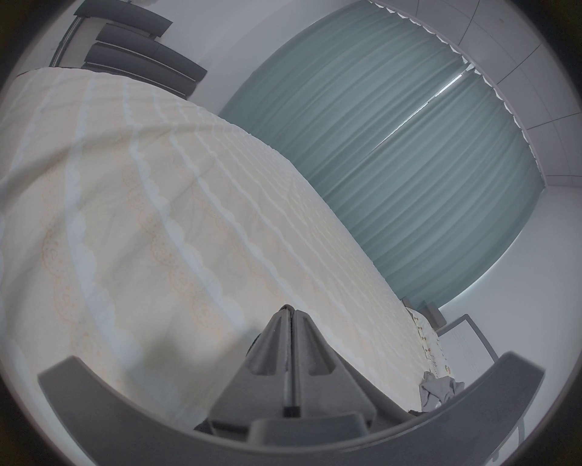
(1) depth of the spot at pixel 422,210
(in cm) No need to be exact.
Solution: approx. 109 centimetres
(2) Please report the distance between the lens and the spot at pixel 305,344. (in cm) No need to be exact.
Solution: approx. 6 centimetres
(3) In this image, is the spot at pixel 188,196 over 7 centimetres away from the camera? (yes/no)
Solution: yes
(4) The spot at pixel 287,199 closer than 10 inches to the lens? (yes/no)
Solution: no
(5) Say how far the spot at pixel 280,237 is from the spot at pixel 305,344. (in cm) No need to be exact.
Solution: approx. 20 centimetres
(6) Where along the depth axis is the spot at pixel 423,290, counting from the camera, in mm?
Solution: approx. 1214 millimetres
